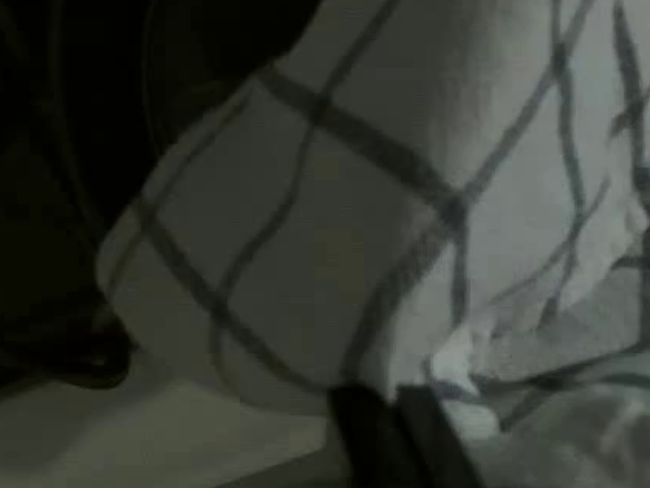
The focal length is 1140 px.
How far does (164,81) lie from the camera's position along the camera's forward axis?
1.031ft

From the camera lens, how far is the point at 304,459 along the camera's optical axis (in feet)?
1.472

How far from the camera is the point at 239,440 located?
437mm

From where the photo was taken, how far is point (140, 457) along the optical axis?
0.434 metres

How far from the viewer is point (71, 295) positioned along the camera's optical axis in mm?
411

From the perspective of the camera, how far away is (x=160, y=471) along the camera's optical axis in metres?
0.439

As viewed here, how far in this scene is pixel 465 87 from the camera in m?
0.177

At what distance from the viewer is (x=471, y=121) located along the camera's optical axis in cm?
17.7

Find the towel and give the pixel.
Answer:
(460,124)

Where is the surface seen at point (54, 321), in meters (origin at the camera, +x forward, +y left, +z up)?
(0.405, 0.099, -0.028)

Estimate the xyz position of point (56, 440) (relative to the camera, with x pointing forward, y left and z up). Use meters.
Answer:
(0.423, 0.103, -0.075)
